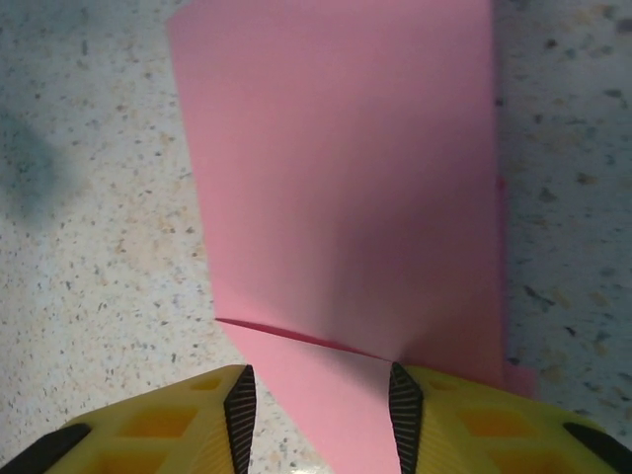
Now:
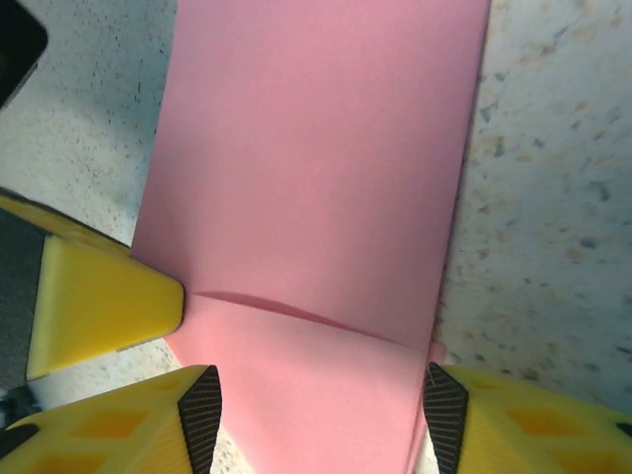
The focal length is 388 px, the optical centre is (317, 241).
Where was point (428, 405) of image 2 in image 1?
on the gripper
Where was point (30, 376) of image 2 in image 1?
moved
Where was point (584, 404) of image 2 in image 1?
on the gripper
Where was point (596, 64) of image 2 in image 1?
out of view
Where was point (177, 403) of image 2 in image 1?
on the gripper
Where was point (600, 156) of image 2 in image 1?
out of view
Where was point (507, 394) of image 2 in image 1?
on the gripper
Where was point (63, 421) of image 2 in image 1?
on the gripper
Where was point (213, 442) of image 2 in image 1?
on the gripper
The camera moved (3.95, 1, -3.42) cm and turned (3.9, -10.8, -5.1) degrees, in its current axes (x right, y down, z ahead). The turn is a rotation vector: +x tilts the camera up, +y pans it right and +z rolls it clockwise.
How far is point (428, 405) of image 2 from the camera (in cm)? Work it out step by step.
Same point in image 1: it moves with the camera, so can't triangulate
Depth ≈ 9.1 cm
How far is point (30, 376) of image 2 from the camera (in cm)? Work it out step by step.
Same point in image 1: it moved, so can't triangulate
Depth ≈ 9.3 cm
